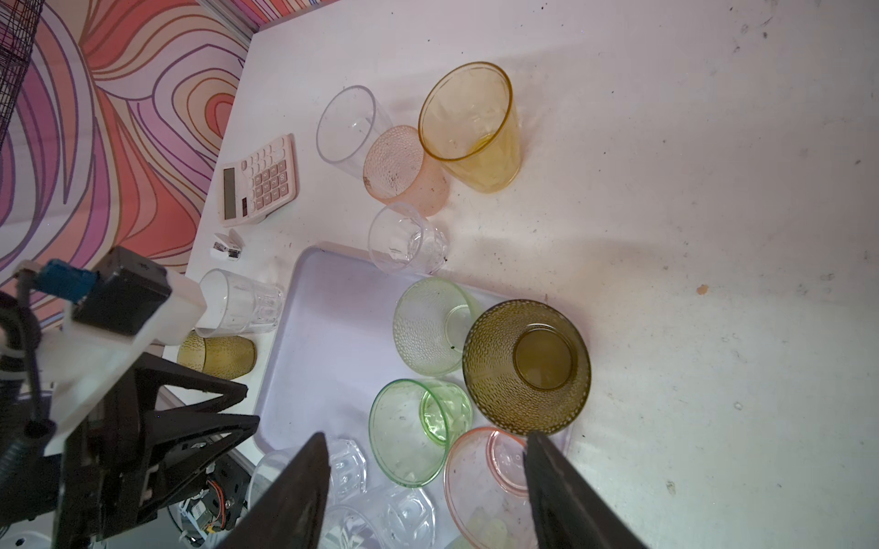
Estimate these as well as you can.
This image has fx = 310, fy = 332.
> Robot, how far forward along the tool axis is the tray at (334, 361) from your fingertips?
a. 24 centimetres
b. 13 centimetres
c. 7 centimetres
a
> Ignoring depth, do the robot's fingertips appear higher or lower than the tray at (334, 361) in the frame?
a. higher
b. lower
b
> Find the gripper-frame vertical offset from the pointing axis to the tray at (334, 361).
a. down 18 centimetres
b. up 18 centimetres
a
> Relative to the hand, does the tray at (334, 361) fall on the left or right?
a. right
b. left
b
